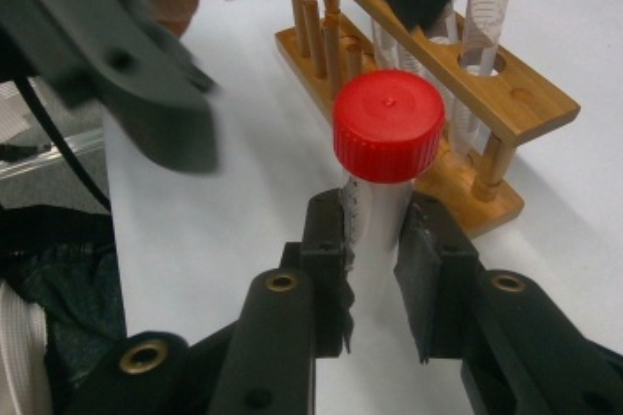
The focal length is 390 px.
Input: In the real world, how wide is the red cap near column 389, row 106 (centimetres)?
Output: I'd say 1.5 centimetres.
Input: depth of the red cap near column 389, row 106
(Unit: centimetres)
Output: I'd estimate 5.6 centimetres.
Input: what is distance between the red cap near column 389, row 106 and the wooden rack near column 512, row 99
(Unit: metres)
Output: Approximately 0.134 metres.
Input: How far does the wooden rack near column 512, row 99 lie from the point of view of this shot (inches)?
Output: The camera is 6.6 inches from the wooden rack near column 512, row 99.
